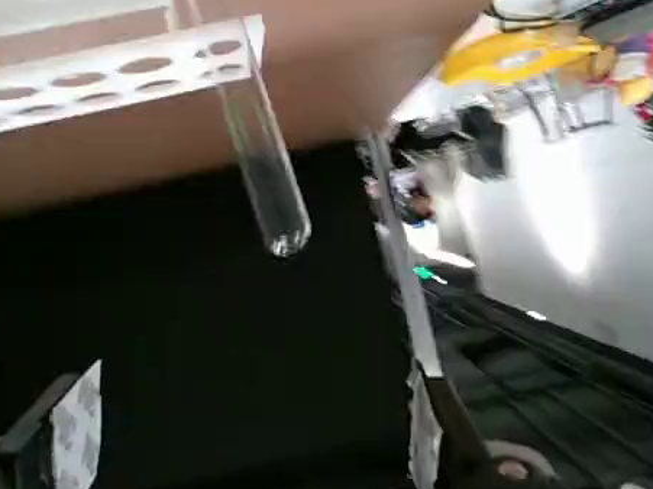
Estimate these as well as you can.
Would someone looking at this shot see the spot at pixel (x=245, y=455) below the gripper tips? Yes
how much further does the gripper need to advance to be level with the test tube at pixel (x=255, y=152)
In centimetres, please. 8.0 centimetres
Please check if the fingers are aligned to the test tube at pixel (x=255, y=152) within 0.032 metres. No
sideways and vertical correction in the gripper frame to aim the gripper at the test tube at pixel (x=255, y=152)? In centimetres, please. 0.6 centimetres to the left and 6.1 centimetres up
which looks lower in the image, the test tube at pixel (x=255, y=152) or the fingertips The fingertips
